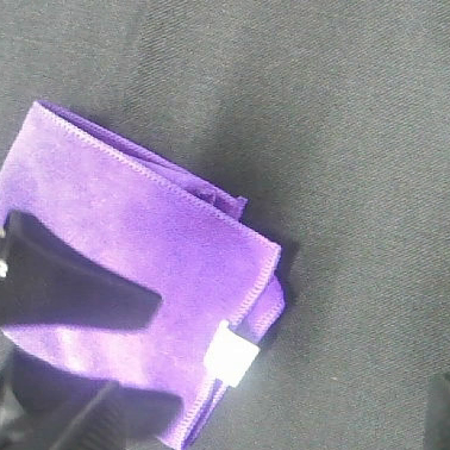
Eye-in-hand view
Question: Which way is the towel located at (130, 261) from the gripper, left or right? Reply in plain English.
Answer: In the photo, the towel located at (130, 261) is found to the left of the gripper.

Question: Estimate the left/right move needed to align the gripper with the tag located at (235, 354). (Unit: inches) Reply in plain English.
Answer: The side offset from the fingertips to the tag located at (235, 354) works out to 0.7 inches left.

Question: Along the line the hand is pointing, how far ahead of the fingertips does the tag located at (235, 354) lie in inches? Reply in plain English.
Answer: Looking down the gripper's axis, the fingertips are behind the tag located at (235, 354) by 7.5 inches.

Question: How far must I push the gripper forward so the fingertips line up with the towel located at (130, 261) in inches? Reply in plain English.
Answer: The towel located at (130, 261) lies ahead of the gripper tips, along the gripper axis, by 8.6 inches.

